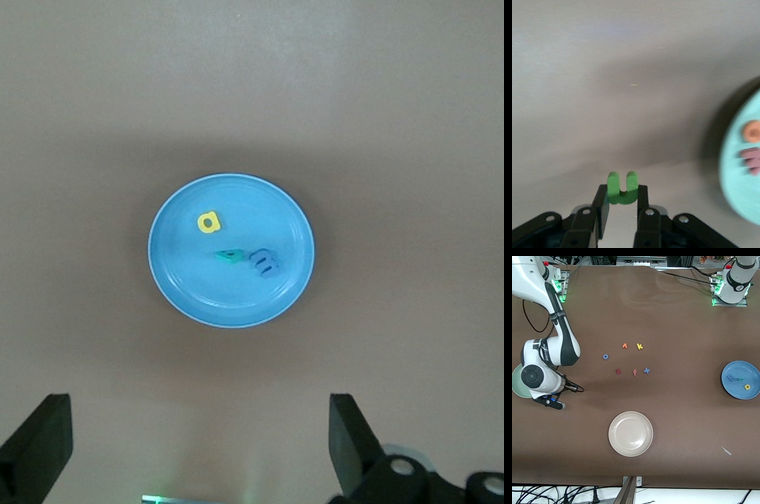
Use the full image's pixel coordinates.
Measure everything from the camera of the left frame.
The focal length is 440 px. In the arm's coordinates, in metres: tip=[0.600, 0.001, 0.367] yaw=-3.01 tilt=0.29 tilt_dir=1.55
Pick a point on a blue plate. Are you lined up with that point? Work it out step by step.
Blue plate: at (192, 284)
Going straight down, the gripper lands at: (233, 177)
Error right in the image ≈ -0.055 m
Error up in the image ≈ -0.138 m
Image right, in the arm's axes = (cos(yaw), sin(yaw)) = (cos(-3.01), sin(-3.01)) = (-0.991, -0.131)
Image up, in the arm's axes = (-sin(yaw), cos(yaw)) = (0.131, -0.991)
Move = error right × image right + error up × image up = -0.055 × (-0.991, -0.131) + (-0.138) × (0.131, -0.991) = (0.036, 0.144) m
New position = tip + move = (0.600, 0.001) + (0.036, 0.144) = (0.636, 0.145) m
Distance to move = √(0.036² + 0.144²) = 0.148 m
Lined up (within 0.02 m)? 0.148 ≥ 0.02, so no
